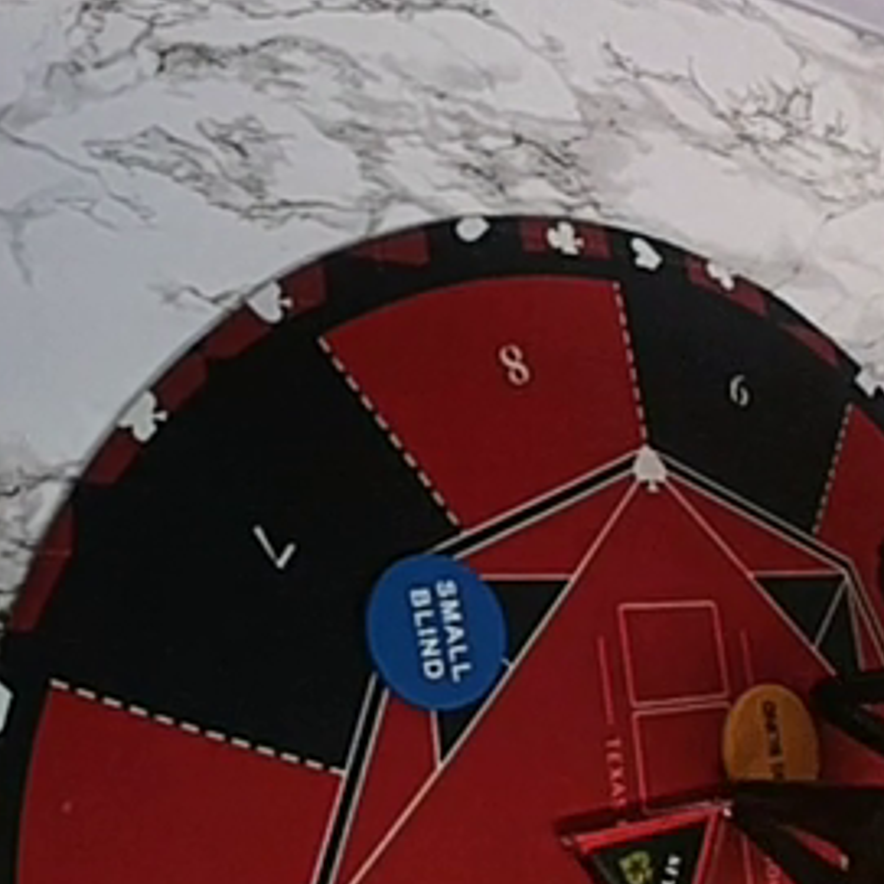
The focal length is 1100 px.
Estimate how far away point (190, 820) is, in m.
0.28
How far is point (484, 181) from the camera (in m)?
0.41
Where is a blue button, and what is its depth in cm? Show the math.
Pixel: (432, 618)
Endpoints: (435, 556), (435, 709)
Span in the image = 709 − 556 = 153 px
Real span ≈ 4.8 cm
Depth = focal length × real span ÷ span in the image = 1100 × 4.8 ÷ 153 = 34.5 cm
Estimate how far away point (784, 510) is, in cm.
41.7
